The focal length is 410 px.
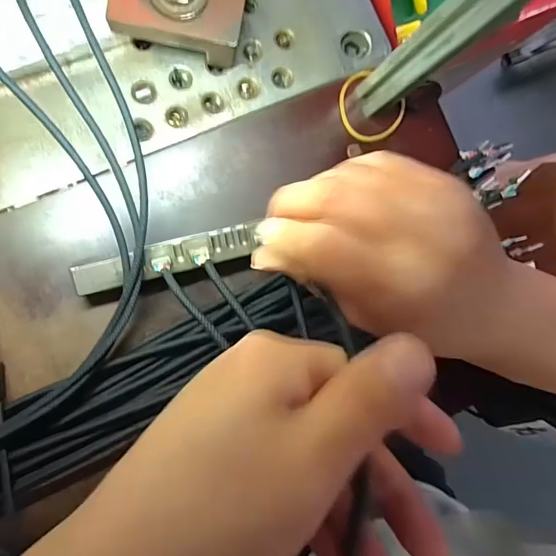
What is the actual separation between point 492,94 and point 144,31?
1.438m

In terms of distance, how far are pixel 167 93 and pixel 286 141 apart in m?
0.081

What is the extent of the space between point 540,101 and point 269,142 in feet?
4.734

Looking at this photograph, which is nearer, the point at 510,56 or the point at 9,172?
the point at 9,172

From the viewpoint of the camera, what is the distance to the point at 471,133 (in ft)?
4.785

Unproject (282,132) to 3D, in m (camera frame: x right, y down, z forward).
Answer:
(0.001, -0.094, 0.259)

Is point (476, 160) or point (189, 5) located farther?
point (476, 160)

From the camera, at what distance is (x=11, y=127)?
0.217 meters

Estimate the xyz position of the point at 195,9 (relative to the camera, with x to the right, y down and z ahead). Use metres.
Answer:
(-0.045, -0.148, 0.210)

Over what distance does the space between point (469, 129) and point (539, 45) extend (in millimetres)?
281

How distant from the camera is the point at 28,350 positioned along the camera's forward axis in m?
0.218

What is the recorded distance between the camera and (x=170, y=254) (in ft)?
0.732

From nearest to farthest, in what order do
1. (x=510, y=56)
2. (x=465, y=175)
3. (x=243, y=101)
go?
(x=243, y=101), (x=465, y=175), (x=510, y=56)

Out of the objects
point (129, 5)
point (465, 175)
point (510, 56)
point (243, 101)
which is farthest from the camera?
point (510, 56)

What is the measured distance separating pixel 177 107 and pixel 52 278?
12.8cm

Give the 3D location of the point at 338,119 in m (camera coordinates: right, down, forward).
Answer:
(0.038, -0.104, 0.267)

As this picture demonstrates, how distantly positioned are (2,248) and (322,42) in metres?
0.237

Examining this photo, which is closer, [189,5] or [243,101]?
[189,5]

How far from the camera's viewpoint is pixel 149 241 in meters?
0.235

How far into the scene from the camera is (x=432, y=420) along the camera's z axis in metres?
0.157

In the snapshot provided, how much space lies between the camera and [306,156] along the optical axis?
0.262 m

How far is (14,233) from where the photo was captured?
217mm

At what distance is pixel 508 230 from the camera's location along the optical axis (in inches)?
31.07
